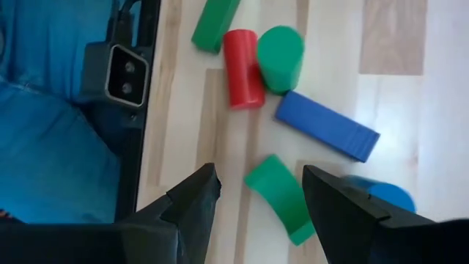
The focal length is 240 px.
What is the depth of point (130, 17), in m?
0.210
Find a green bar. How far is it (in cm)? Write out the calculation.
Position in the image: (215, 19)
Edge pixels: (201, 16), (228, 28)
Span in the image = sqrt((228 - 201)^2 + (28 - 16)^2) = 30 px
Actual span: about 2.6 cm
Depth = focal length * actual span / span in the image = 240 * 2.6 / 30 = 20.8 cm
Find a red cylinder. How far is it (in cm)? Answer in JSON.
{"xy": [246, 91], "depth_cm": 18.2}
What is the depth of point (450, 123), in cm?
17.6
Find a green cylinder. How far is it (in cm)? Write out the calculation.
Position in the image: (281, 44)
Edge pixels: (257, 56), (301, 63)
Span in the image = sqrt((301 - 257)^2 + (63 - 56)^2) = 45 px
Actual span: about 2.7 cm
Depth = focal length * actual span / span in the image = 240 * 2.7 / 45 = 14.4 cm
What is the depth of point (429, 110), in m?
0.179
